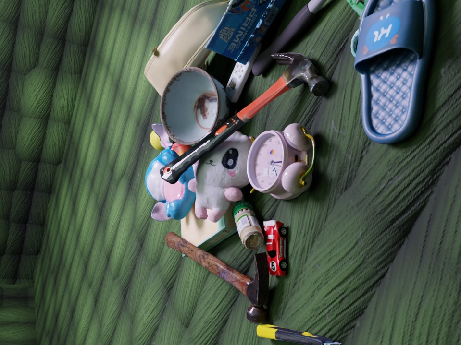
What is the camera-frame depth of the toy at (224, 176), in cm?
83.0
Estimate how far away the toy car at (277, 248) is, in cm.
73.3
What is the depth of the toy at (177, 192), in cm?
96.6
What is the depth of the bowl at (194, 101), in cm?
93.4
